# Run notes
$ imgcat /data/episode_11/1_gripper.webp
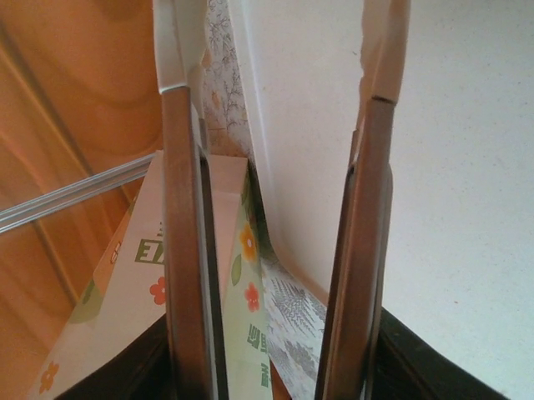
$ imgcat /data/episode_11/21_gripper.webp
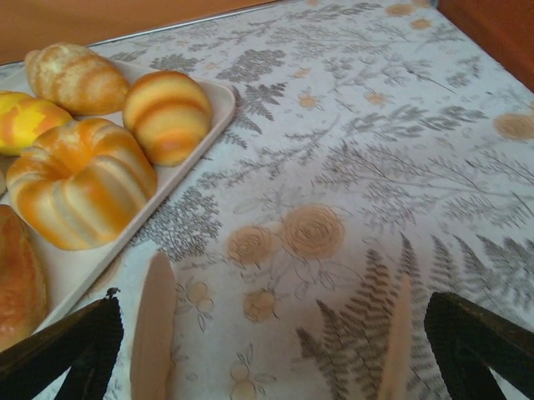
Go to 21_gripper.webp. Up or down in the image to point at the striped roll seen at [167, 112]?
up

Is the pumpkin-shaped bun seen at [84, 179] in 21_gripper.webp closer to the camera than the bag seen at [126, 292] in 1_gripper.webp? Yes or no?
yes

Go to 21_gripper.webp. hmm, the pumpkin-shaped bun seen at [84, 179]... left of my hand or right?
left

